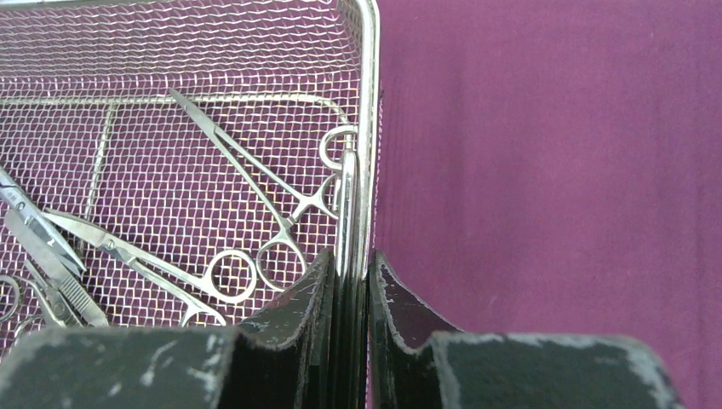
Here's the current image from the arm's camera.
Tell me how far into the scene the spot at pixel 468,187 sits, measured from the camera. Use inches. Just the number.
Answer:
7.2
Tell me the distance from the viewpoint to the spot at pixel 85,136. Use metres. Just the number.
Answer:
0.214
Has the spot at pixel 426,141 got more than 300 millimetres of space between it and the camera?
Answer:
Nope.
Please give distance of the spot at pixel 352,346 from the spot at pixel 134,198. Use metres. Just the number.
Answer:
0.163
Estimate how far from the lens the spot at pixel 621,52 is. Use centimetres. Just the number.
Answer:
18.1
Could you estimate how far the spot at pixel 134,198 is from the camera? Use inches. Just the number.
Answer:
7.9
